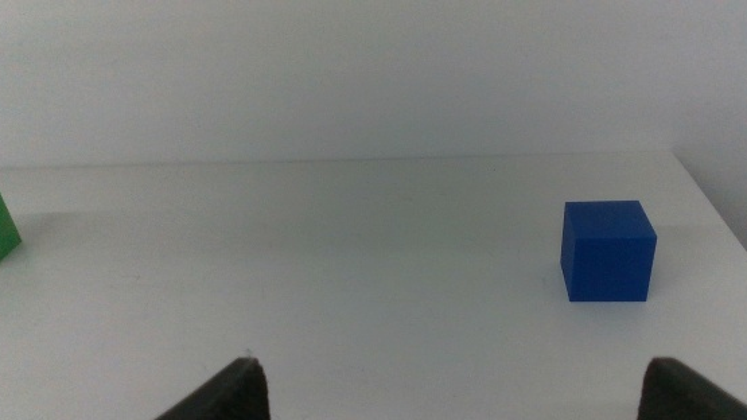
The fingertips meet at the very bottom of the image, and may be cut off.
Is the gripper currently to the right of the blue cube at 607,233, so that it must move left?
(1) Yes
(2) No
2
